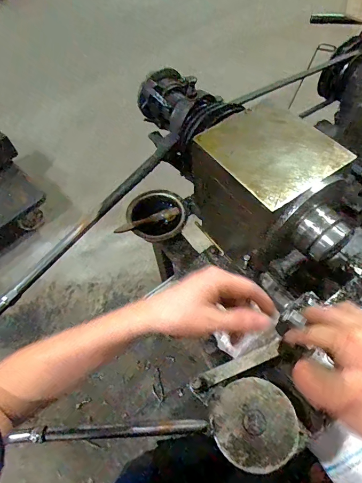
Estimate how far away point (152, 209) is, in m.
0.692
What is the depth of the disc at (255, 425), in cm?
38.9
